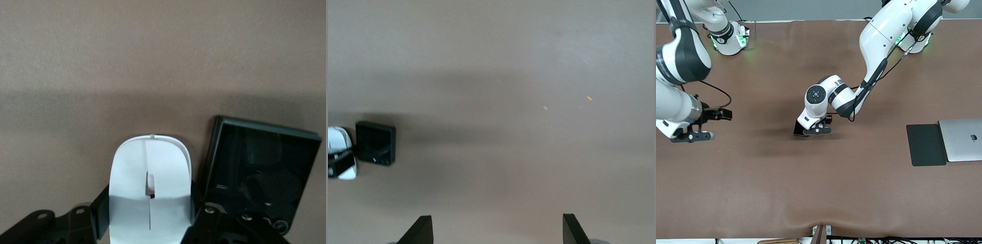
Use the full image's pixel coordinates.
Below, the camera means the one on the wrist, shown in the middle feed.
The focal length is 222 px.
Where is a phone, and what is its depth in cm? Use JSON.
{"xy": [376, 143], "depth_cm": 43.3}
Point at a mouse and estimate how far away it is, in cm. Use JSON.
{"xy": [338, 137], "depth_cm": 42.6}
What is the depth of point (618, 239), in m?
0.494
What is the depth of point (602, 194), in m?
0.459
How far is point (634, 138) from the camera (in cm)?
41.5
